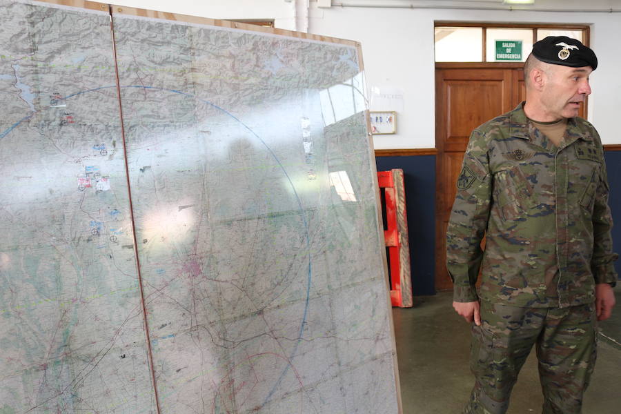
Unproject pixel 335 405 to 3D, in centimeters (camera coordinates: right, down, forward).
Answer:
(7, 59, 130)

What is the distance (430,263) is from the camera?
3674mm

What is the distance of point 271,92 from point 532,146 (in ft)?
2.83

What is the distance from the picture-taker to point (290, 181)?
1246mm

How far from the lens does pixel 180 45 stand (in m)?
1.07

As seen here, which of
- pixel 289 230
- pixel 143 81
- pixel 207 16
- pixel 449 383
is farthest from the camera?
pixel 207 16

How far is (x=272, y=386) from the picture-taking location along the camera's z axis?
1202 millimetres

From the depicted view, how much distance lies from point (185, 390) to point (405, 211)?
2541mm

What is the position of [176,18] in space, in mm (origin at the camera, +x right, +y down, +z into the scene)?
(-327, -458, 1068)

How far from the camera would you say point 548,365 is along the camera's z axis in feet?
4.81

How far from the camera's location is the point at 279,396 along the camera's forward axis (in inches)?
47.8

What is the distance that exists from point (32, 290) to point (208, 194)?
0.43 meters

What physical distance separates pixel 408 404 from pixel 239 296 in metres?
1.35

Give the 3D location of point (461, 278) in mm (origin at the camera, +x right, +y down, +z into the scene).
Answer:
(520, 246, 1511)

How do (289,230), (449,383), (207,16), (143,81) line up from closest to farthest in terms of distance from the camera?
(143,81), (289,230), (449,383), (207,16)

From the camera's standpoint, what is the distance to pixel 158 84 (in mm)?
1045

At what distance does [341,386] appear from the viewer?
131 centimetres

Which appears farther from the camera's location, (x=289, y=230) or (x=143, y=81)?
(x=289, y=230)

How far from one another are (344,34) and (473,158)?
2192mm

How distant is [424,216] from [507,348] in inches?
88.6

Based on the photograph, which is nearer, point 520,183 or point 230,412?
point 230,412

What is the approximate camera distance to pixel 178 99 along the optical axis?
1072 millimetres

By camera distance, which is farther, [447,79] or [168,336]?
[447,79]
